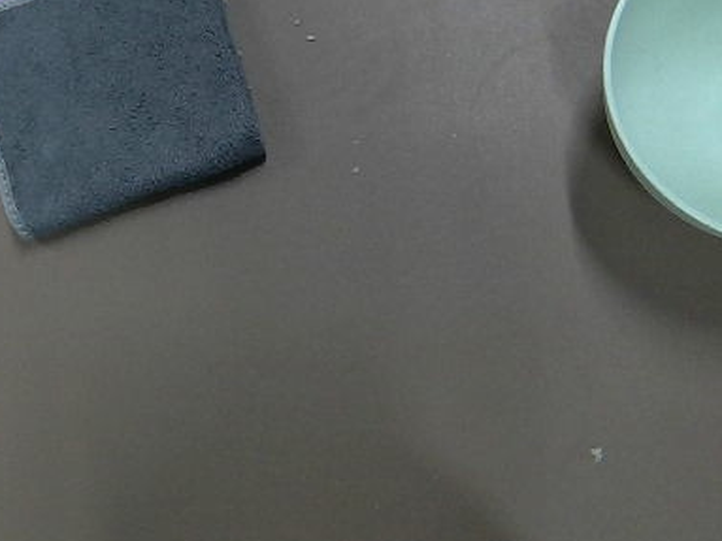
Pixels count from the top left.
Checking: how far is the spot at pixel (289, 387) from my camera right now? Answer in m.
That's 0.380 m.

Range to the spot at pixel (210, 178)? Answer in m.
Estimated at 0.395 m.

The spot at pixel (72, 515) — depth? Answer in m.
Roughly 0.378 m.

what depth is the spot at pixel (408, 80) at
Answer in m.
0.395 m, roughly.

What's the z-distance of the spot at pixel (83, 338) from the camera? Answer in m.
0.388 m or so.

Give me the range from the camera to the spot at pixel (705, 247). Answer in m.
0.376 m from the camera.

